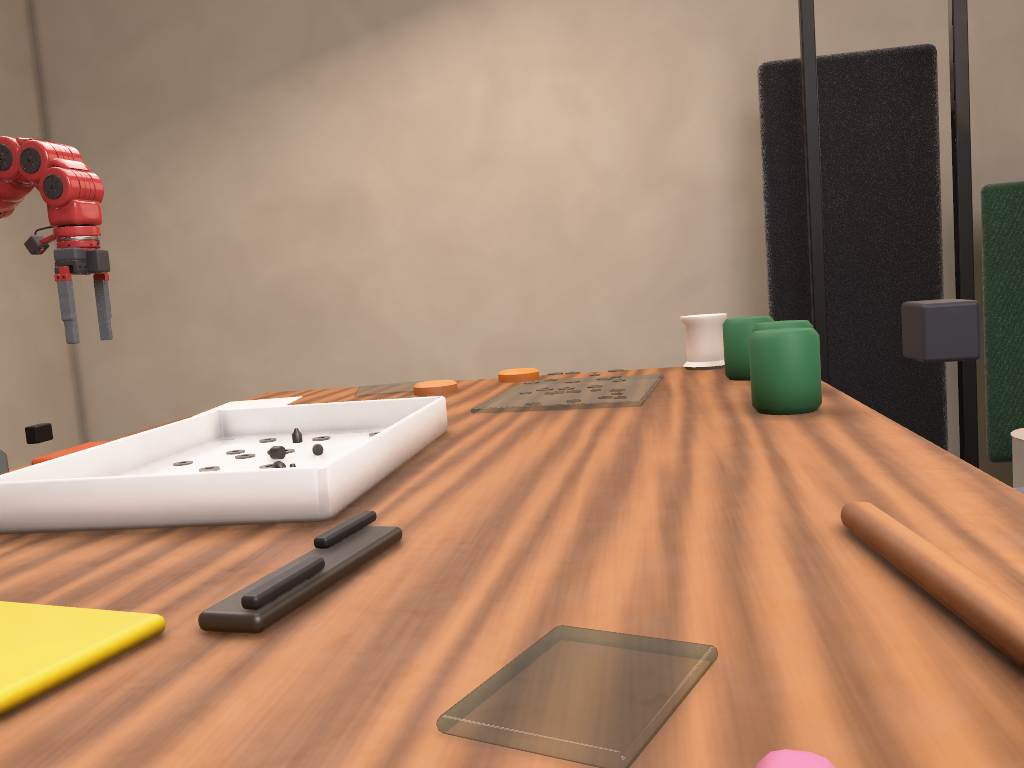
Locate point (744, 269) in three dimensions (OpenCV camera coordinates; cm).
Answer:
(86.3, -42.5, 338.2)

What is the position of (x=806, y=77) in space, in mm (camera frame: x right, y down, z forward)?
(880, -916, 2724)

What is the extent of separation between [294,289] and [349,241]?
0.298 metres

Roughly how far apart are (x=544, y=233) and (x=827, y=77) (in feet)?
3.691

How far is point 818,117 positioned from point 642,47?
871 mm

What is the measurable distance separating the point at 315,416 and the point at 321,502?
0.578 metres

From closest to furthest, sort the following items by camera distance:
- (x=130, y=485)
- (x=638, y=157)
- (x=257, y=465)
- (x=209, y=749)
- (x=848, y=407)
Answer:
(x=209, y=749)
(x=130, y=485)
(x=257, y=465)
(x=848, y=407)
(x=638, y=157)

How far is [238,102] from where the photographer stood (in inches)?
141.14

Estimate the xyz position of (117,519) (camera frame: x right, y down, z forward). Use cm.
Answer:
(-39.3, 13.5, 90.7)

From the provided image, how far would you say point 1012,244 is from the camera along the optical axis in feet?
9.432

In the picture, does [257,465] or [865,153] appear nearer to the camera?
[257,465]

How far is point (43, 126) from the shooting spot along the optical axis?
370.7cm

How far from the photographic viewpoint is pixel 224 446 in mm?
1390

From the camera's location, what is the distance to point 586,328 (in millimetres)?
3489

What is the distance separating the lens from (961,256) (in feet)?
8.211

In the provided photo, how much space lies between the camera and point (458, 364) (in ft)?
11.734

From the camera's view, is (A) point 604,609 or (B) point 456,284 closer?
(A) point 604,609

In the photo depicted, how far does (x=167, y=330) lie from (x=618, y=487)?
3.204 m

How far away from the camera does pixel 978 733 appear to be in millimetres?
399

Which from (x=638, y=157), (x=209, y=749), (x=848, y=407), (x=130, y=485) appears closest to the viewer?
(x=209, y=749)

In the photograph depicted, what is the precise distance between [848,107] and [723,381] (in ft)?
5.098

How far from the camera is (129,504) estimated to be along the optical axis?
90.3 cm

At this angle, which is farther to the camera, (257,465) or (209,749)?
(257,465)
